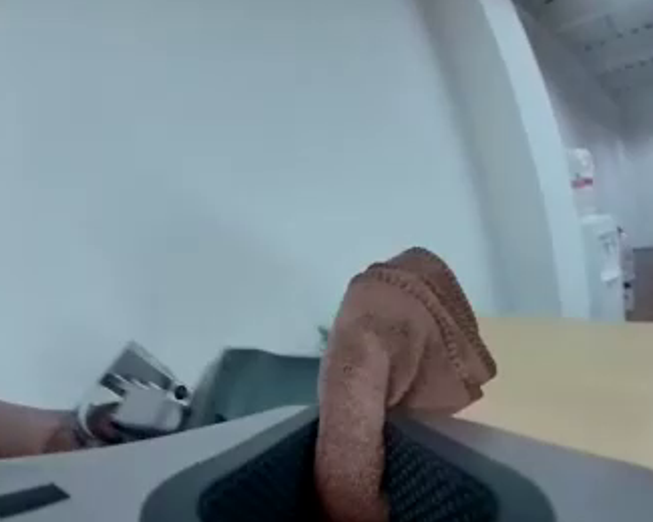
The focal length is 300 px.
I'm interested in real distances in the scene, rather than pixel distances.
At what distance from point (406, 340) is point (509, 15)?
201.1 centimetres

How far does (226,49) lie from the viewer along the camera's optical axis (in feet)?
2.376

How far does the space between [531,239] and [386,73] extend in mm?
954

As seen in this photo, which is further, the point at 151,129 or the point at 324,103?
the point at 324,103

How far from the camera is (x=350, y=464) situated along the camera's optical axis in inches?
3.29

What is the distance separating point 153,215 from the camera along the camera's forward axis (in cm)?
63.5

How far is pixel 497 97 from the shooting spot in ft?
3.682

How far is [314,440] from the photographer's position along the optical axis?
9.2 cm

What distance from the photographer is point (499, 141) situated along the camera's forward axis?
1177 millimetres

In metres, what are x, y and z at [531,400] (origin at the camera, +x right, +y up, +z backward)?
(0.371, -0.262, -0.458)

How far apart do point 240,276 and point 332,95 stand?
631 millimetres

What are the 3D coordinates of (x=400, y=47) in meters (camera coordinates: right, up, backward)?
(0.297, 0.902, -1.083)

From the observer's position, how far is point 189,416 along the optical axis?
0.621 ft

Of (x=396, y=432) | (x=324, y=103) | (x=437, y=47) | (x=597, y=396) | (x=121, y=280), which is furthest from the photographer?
(x=437, y=47)

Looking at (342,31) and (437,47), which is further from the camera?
(437,47)

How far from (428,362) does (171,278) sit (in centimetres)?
66.5

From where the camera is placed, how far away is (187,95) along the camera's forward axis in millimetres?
676

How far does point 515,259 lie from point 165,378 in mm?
1433

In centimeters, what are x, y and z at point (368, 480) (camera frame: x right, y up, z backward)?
(1.2, -6.9, -8.2)

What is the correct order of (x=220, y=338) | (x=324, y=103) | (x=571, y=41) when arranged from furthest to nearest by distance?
(x=571, y=41) > (x=324, y=103) > (x=220, y=338)

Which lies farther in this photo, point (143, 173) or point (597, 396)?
point (143, 173)

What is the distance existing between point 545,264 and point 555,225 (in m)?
0.183

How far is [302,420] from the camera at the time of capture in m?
0.091
